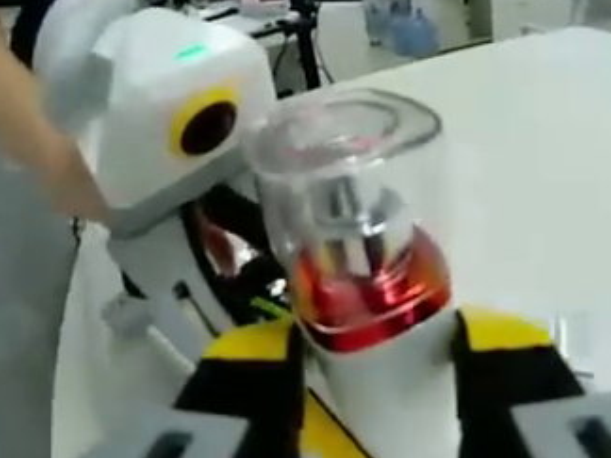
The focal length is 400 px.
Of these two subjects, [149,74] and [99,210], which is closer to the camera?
[149,74]

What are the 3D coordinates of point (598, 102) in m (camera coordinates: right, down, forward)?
(0.386, -0.152, 0.398)

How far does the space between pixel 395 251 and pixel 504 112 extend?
0.445m

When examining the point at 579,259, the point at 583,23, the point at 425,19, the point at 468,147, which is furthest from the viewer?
the point at 425,19

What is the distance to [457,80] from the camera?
57.2 centimetres

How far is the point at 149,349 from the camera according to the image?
10.19 inches

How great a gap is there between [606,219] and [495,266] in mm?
106

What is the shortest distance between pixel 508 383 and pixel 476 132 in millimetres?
396

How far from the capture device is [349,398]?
0.102 metres

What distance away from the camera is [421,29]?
10.226ft

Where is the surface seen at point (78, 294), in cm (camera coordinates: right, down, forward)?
(-21.3, 7.2, 32.4)

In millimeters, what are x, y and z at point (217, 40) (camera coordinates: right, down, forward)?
(-30, -58, 113)

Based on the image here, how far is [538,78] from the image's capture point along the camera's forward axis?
51.2 centimetres

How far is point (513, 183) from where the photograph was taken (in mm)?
316

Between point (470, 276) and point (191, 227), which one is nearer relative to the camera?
point (191, 227)

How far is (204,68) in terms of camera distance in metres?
0.110

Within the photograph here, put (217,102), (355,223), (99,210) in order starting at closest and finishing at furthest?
(355,223)
(217,102)
(99,210)

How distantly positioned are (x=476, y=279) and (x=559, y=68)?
1.710 ft

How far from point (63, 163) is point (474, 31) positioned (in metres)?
4.037

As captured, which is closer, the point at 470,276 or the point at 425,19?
the point at 470,276

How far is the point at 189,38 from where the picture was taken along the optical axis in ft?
0.367

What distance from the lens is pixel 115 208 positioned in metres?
0.125
